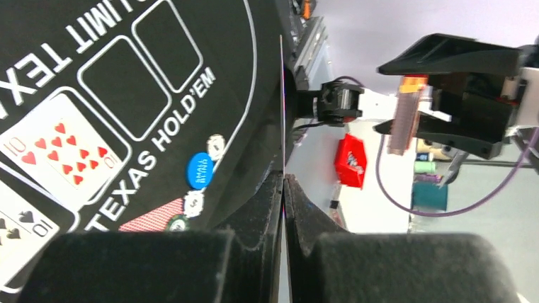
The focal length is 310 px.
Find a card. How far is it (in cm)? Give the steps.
Position in the image: (53, 145)
Endpoints: (25, 116), (94, 194)
Apparent size = sqrt((94 - 25)^2 + (194 - 116)^2) = 104 px
Actual size ≈ 8.8 cm
Distance = focal length * actual size / apparent size = 310 * 8.8 / 104 = 26.2 cm
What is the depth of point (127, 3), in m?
0.307
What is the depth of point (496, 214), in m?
2.566
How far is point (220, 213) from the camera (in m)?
0.472
